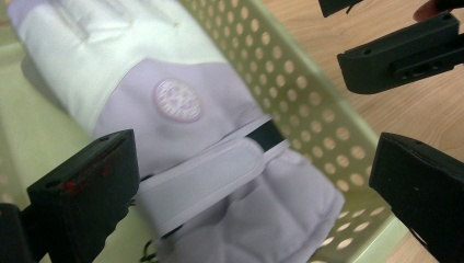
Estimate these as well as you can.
The real-world width of the round badge is close to 2.8 cm.
